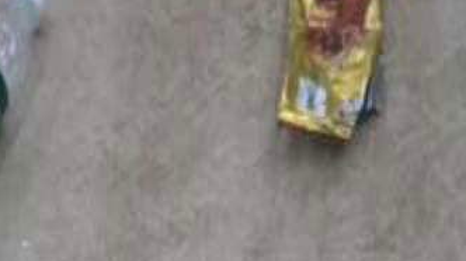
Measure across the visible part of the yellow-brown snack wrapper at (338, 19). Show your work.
Physical span ~ 7.0 cm
Opposite edges: (289, 15), (381, 24)
Apparent span = sqrt((381 - 289)**2 + (24 - 15)**2) = 92 px
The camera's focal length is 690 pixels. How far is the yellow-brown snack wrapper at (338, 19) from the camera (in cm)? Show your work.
Distance from the camera = focal length * physical span / apparent span = 690 * 7.0 / 92 = 52.5 cm
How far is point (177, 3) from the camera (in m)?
0.59
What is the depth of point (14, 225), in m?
0.49
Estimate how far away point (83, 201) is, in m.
0.49
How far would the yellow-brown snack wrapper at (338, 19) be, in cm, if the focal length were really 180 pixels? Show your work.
Distance from the camera = focal length * physical span / apparent span = 180 * 7.0 / 92 = 13.7 cm
